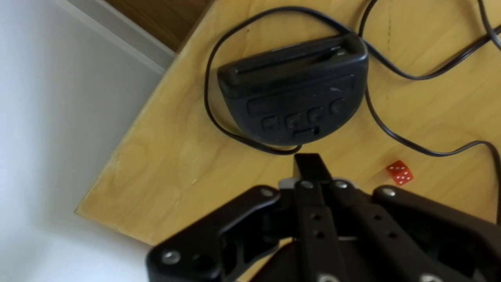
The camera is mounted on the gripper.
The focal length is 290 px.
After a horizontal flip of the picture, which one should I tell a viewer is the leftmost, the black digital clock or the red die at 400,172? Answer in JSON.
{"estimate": "the red die"}
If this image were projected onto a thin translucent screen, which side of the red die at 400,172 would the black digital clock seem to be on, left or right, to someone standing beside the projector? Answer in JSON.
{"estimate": "left"}
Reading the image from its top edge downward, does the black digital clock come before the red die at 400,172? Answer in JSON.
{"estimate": "yes"}
